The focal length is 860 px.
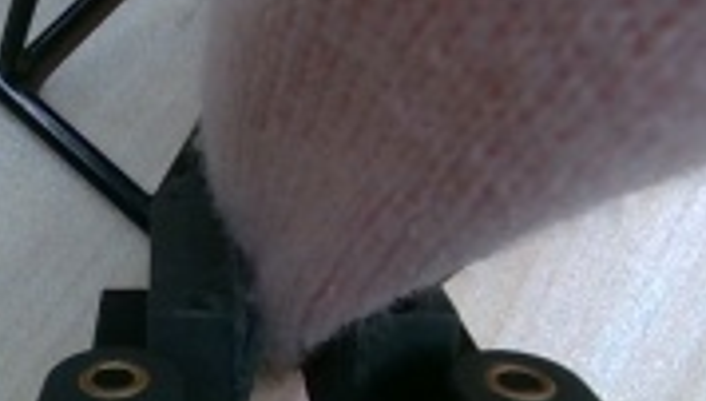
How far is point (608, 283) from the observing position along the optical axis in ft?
0.48

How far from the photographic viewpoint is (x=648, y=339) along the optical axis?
145 mm

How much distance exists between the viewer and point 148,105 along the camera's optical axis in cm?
13.5

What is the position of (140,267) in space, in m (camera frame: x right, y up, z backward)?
(-0.033, -0.010, -0.128)

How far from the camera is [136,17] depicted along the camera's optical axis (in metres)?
0.14

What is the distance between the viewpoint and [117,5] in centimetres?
13.8

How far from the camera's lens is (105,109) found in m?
0.13

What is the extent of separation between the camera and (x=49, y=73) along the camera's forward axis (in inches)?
5.21

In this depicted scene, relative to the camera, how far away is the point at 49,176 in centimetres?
12.9

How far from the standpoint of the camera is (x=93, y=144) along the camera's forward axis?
0.428ft

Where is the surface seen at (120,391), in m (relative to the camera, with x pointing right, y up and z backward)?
(-0.019, -0.016, -0.070)
